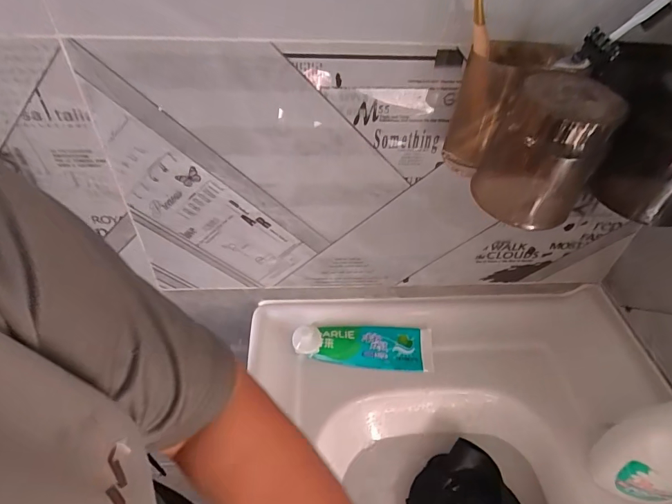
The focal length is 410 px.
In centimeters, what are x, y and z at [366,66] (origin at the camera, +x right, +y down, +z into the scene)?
(2.5, -15.6, 34.3)

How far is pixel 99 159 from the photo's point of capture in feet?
1.29

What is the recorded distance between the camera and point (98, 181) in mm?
409

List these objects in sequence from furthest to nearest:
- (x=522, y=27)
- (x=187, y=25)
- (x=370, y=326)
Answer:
(x=370, y=326) > (x=522, y=27) > (x=187, y=25)

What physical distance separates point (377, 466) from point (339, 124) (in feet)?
1.28

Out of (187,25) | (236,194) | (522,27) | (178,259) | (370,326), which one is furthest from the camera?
(370,326)

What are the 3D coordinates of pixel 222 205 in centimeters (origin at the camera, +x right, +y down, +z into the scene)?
(-12.2, -5.0, 43.8)

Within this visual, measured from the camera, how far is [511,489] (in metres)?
0.48

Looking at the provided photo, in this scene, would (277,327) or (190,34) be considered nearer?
(190,34)

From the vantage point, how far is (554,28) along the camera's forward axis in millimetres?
341

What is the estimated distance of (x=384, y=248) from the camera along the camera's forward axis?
492mm

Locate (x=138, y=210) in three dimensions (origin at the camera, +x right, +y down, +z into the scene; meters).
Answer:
(-0.211, -0.045, 0.437)

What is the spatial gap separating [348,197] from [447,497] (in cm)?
35.3

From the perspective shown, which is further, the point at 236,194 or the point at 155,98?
the point at 236,194

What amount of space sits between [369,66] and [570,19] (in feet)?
0.55

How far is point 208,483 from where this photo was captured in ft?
0.97

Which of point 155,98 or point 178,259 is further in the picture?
point 178,259

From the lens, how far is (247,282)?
525 mm

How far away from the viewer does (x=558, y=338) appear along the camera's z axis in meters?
0.56

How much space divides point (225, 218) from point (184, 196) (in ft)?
0.16

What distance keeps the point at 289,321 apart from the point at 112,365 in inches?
12.81

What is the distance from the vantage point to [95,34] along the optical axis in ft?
1.04
